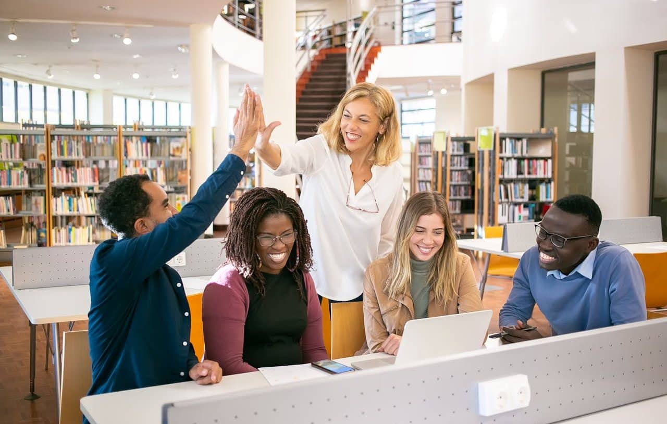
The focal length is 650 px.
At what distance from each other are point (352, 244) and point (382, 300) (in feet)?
1.05

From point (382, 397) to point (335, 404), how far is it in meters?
0.12

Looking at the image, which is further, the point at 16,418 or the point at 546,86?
the point at 546,86

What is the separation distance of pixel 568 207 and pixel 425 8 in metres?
16.6

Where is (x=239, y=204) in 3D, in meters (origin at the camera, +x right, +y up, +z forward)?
(-0.34, 0.03, 2.38)

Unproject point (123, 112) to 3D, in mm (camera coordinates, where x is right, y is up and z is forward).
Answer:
(-6553, 3118, 20312)

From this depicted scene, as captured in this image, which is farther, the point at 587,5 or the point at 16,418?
the point at 587,5

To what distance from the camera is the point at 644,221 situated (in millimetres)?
6008

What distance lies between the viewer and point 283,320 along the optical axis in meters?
2.28

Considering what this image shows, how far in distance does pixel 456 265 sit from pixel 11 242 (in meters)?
8.41

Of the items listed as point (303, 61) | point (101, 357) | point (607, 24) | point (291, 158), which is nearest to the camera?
point (101, 357)

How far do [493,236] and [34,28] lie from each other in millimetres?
8244

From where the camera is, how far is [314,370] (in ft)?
6.58

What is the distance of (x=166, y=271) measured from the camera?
208 centimetres

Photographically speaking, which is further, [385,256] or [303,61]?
[303,61]

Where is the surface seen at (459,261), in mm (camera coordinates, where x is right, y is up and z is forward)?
(508, -201, 2627)

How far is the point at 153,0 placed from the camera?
8.57m

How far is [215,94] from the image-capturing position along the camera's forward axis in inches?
569

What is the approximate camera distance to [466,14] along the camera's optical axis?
13.1 metres

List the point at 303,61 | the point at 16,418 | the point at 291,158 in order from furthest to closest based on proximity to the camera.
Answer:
1. the point at 303,61
2. the point at 16,418
3. the point at 291,158

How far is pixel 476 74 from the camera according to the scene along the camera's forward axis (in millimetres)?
12492

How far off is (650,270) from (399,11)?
15.0m

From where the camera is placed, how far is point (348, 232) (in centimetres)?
272
